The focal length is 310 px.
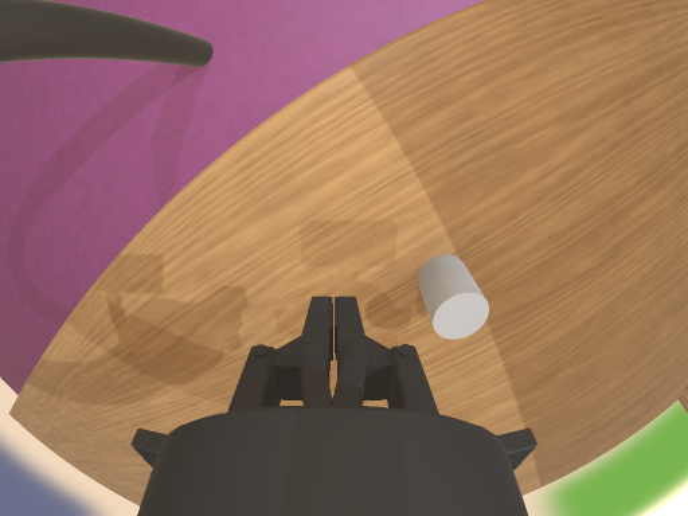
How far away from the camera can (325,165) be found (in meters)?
0.183

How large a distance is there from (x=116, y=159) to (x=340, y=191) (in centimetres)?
107.3

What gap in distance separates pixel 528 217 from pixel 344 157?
0.455 ft

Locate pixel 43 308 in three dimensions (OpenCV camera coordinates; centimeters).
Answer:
(-176.0, 29.5, 119.5)

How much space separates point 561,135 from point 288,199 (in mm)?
194

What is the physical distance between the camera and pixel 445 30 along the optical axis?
0.460 feet

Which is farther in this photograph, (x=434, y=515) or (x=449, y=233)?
(x=449, y=233)

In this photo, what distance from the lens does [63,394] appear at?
34.1 cm

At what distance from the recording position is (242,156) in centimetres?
17.8

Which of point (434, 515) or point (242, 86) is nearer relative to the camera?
point (434, 515)

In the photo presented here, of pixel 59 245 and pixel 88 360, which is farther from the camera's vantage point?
pixel 59 245

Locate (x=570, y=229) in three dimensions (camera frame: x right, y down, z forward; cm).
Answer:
(18.1, -2.3, 20.2)

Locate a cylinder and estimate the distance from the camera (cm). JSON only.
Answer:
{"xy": [452, 297], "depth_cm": 17.3}

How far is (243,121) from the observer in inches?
32.16

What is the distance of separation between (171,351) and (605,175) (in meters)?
0.417

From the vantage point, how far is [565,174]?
0.181 meters

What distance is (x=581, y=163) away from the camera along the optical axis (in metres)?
0.176

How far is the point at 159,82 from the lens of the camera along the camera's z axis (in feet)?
2.414
